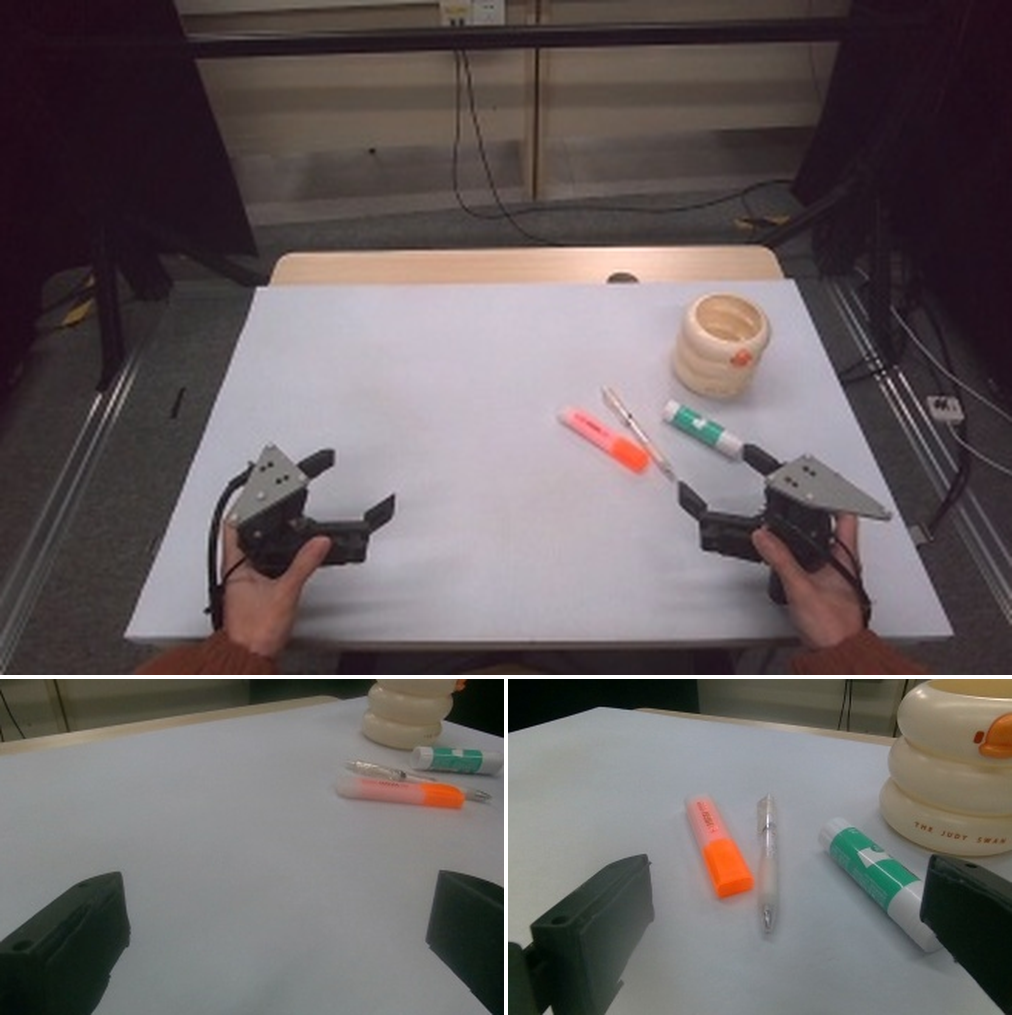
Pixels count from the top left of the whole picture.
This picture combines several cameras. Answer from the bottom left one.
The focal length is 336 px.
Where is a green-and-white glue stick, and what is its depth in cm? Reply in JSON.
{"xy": [457, 758], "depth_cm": 37.1}
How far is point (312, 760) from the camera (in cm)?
38.8
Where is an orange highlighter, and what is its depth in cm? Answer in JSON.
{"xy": [399, 791], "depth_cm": 31.8}
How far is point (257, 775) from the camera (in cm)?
34.7
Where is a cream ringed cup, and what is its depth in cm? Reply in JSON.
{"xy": [409, 710], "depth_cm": 39.6}
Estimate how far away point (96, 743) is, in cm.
37.4
